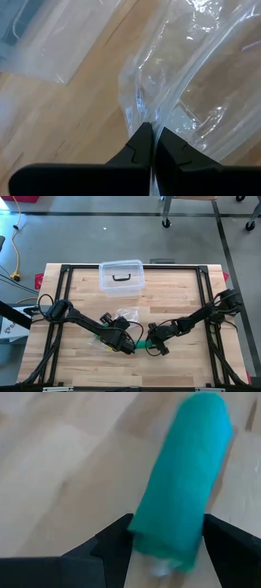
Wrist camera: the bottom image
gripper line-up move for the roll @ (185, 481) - 7 mm right, then 26 mm up.
